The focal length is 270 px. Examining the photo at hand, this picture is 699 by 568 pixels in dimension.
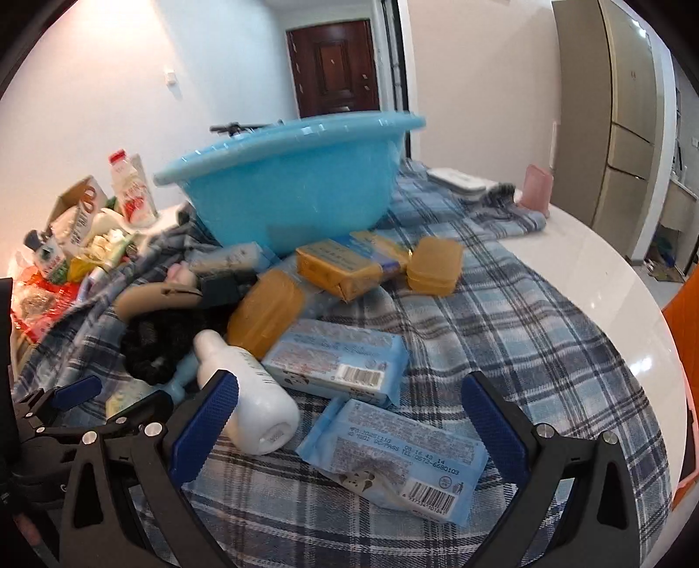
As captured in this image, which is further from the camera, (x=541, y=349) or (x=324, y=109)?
(x=324, y=109)

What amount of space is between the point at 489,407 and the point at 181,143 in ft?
5.193

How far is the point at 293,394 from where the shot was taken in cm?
15.1

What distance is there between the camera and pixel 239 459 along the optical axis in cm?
11.9

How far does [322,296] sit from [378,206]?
0.119 metres

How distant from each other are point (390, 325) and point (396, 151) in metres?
0.160

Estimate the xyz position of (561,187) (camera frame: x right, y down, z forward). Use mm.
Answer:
(1342, -678, 1198)

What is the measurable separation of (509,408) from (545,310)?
14.3 cm

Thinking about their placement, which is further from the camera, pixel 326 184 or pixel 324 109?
pixel 324 109

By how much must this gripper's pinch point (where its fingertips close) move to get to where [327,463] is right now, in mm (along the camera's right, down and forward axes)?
(-11, 43, -21)

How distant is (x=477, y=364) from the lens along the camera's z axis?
0.152 meters

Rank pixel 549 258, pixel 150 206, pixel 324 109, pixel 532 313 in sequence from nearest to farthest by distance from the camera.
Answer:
pixel 532 313 < pixel 549 258 < pixel 150 206 < pixel 324 109

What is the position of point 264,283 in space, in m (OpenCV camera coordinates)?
(-0.058, -0.008, 0.179)

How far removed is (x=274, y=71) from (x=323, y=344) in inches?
132.53

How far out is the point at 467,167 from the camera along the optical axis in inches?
53.18

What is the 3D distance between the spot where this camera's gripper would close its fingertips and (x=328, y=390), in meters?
0.023

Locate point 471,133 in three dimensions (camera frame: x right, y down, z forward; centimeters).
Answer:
(69.0, -91.8, 120.6)

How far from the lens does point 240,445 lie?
10.5 centimetres

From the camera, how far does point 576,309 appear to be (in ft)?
0.547

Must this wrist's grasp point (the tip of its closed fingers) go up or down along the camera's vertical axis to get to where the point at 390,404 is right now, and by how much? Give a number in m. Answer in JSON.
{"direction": "down", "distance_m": 0.021}

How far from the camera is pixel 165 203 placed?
3.284ft

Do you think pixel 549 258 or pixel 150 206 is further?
pixel 150 206

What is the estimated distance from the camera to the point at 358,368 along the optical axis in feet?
0.455

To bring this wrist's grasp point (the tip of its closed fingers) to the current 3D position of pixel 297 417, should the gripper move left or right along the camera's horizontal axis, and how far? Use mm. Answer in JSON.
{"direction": "left", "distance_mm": 27}

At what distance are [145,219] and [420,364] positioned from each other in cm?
58.6

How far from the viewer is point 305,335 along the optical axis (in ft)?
0.522

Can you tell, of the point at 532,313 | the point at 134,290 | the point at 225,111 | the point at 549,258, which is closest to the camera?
the point at 134,290
